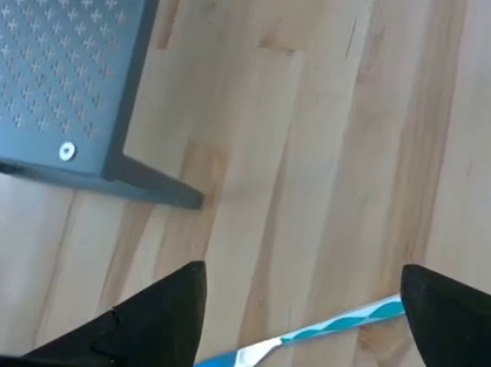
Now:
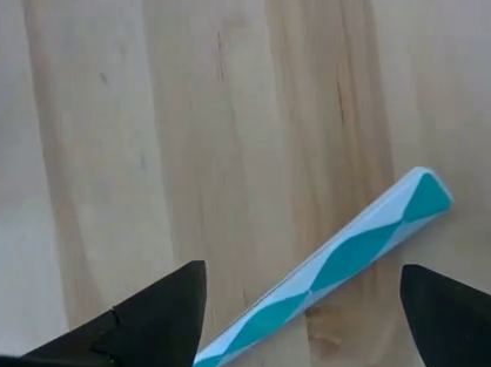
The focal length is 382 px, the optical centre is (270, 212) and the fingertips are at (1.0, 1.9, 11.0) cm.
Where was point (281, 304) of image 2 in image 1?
[352, 318]
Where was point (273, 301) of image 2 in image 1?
[349, 316]
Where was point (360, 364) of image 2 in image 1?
[377, 357]
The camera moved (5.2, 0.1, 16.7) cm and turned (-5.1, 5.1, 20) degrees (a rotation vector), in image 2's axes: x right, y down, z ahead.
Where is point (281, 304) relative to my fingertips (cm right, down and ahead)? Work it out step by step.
Match in image 1: (352, 318)
Lens distortion: small
With the camera's turn undone = (352, 318) rotated by (5.1, -5.1, -20) degrees = (341, 254)
Disparity in x = 341 - 281 = 60 px
Pixels from centre = 341 - 270 = 71 px
Depth = (focal length * move right - pixels from centre * move ahead) / disparity = (382 * 5.2 - 71 * 16.7) / 60 = (1986.4 - 1185.7) / 60 = 800.7 / 60 = 13.3 cm
Right of the camera = (x - centre x) * depth / focal length = (281 - 270) * 13.3 / 382 = 0.4 cm
Down from the camera = (y - centre y) * depth / focal length = (304 - 212) * 13.3 / 382 = 3.2 cm
From the fingertips = (right, down, depth) - fingertips = (0.4, 3.2, 13.3) - (1.0, 1.9, 11.0) = (-0.6, 1.3, 2.3) cm
Would closing now pinch that exact spot? no
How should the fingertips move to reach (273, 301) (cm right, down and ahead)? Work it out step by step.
Match in image 1: (349, 316)
Lens distortion: small
With the camera's turn undone = (349, 316) rotated by (5.1, -5.1, -20) degrees = (338, 253)
Disparity in x = 338 - 273 = 65 px
Pixels from centre = 338 - 270 = 68 px
Depth = (focal length * move right - pixels from centre * move ahead) / disparity = (382 * 5.2 - 68 * 16.7) / 65 = (1986.4 - 1135.6) / 65 = 850.8 / 65 = 13.1 cm
Right of the camera = (x - centre x) * depth / focal length = (273 - 270) * 13.1 / 382 = 0.1 cm
Down from the camera = (y - centre y) * depth / focal length = (301 - 212) * 13.1 / 382 = 3.1 cm
From the fingertips = (right, down, depth) - fingertips = (0.1, 3.1, 13.1) - (1.0, 1.9, 11.0) = (-0.9, 1.2, 2.1) cm
Would closing now pinch that exact spot? no
